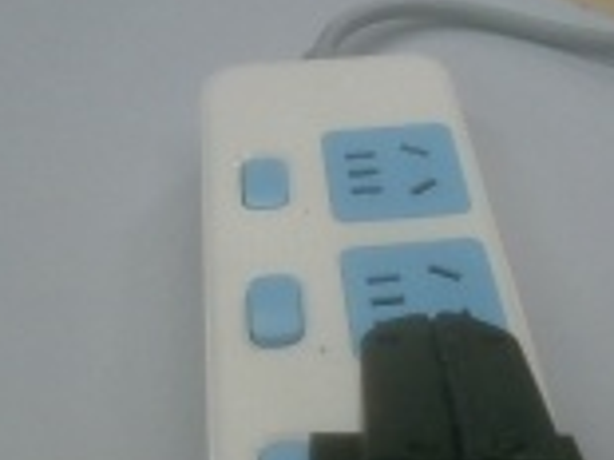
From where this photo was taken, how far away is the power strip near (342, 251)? 20cm
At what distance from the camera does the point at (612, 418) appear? 20cm
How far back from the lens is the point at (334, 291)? 20cm
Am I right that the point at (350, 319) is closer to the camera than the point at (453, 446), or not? no
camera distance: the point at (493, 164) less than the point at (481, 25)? yes
